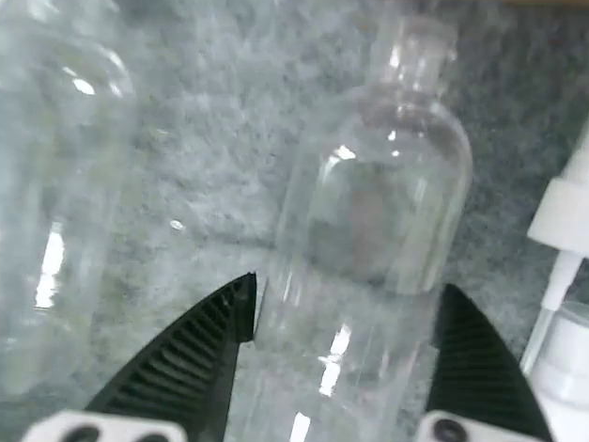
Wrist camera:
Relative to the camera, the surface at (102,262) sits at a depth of 0.143 m.
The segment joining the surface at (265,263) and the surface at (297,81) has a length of 0.056 m.
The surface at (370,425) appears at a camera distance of 0.149 m.
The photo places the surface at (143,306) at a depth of 0.145 m.
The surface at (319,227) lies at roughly 0.132 m from the camera.
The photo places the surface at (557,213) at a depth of 0.106 m.
